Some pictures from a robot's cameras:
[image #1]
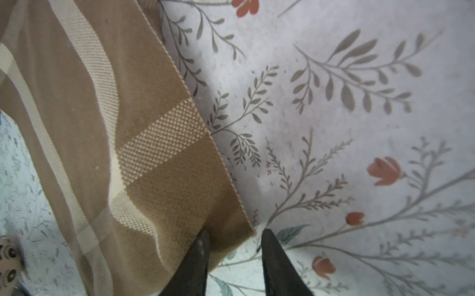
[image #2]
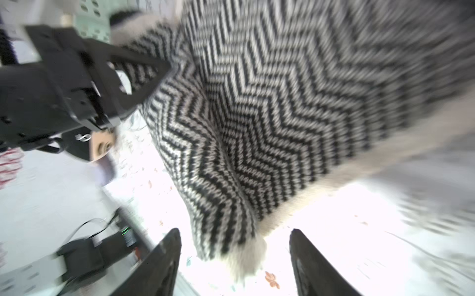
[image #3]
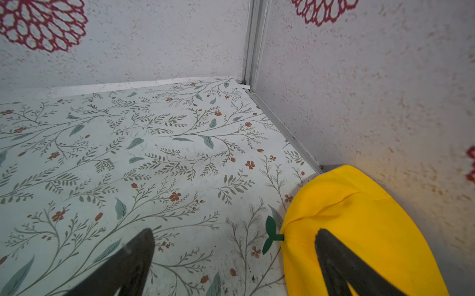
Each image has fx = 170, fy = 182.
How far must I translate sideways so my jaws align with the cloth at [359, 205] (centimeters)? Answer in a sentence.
The TCP must translate sideways to align with the cloth at [359, 205], by 14.9 cm to the right.
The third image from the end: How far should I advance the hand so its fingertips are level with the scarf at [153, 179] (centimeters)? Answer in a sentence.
The gripper's remaining advance to be level with the scarf at [153, 179] is 1.9 cm.
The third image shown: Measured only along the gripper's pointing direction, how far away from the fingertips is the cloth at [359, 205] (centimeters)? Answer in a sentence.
The fingertips would come level with the cloth at [359, 205] after a forward move of 8.7 cm.
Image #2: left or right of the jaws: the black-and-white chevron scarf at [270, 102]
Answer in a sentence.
The black-and-white chevron scarf at [270, 102] lies to the gripper's right.
